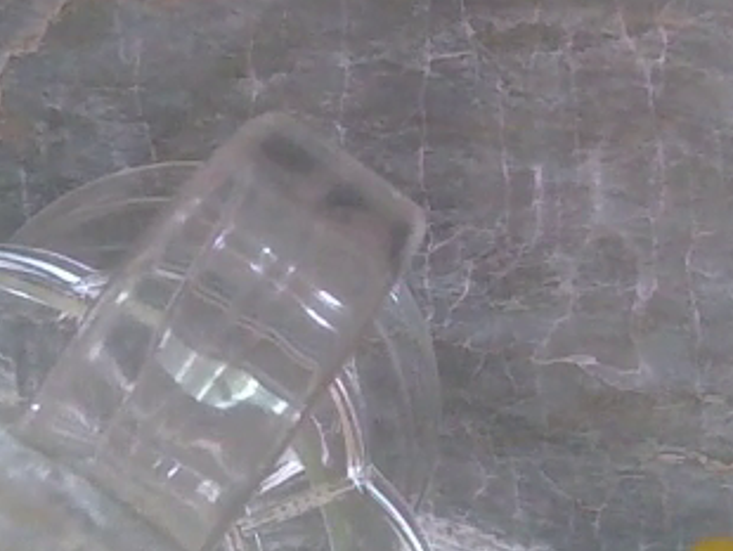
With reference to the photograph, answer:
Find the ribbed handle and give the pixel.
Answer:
[225, 327]

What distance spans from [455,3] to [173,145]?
0.07m

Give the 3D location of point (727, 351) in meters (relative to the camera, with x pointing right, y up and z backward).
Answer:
(0.084, -0.017, -0.216)

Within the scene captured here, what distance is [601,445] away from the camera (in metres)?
0.22

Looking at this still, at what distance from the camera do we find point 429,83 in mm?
209

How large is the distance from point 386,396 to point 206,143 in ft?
0.24

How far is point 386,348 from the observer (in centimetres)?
21.9

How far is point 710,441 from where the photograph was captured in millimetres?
219

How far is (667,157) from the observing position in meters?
0.21

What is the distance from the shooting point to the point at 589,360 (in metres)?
0.22

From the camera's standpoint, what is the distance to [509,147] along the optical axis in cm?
21.0

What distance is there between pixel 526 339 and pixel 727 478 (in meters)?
0.06

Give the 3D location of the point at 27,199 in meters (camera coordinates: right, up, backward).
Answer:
(-0.080, 0.018, -0.217)

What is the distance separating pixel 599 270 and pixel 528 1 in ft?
0.21

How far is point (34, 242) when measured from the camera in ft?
0.72
